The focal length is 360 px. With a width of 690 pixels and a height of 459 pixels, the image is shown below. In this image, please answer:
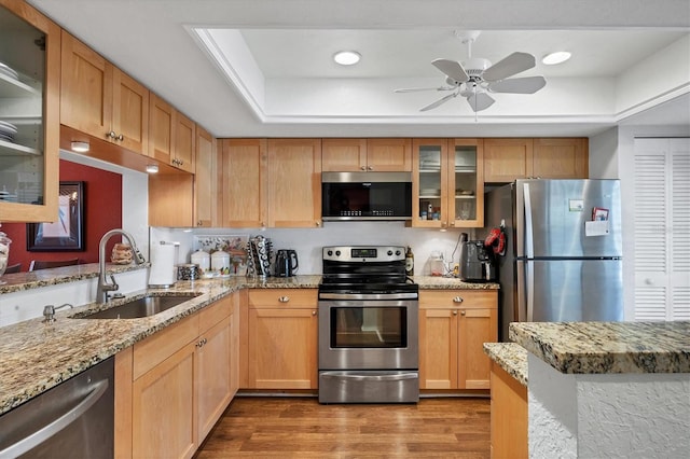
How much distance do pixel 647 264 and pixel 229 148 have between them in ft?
11.6

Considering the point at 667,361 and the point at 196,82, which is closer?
the point at 667,361

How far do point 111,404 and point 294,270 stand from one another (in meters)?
2.19

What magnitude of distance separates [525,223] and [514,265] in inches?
12.5

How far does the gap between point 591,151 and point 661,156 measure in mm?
462

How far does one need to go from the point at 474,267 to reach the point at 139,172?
2730mm

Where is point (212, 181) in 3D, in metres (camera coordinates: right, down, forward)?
(-1.14, -0.41, 3.12)

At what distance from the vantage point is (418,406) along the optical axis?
9.10ft

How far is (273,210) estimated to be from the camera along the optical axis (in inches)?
126

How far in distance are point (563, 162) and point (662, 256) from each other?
1.03 m

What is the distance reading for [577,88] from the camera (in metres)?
2.71

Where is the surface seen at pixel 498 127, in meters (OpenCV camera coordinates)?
(1.21, -0.80, 2.85)

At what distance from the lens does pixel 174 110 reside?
2.40 m

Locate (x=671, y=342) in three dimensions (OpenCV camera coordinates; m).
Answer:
(0.54, 0.18, 0.60)

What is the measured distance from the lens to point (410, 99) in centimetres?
273

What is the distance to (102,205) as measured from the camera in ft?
8.32

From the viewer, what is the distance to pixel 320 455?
85.4 inches

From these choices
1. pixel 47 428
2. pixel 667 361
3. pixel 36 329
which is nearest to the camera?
pixel 667 361

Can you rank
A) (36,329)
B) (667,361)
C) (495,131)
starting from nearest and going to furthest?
(667,361) < (36,329) < (495,131)

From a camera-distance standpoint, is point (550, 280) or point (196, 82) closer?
point (196, 82)

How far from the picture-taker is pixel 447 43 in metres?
2.18

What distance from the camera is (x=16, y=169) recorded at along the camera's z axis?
1.33 meters

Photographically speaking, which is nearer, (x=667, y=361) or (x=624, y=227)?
(x=667, y=361)
